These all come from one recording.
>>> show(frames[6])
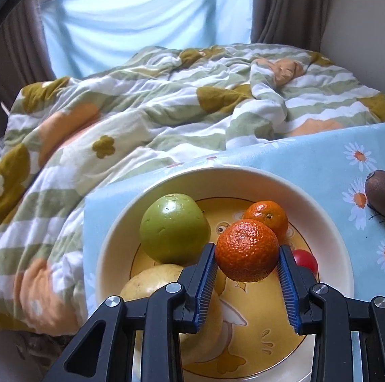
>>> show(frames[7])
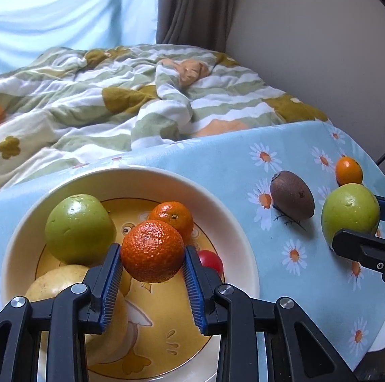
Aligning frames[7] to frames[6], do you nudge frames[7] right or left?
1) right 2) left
1
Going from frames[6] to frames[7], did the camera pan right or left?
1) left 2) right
2
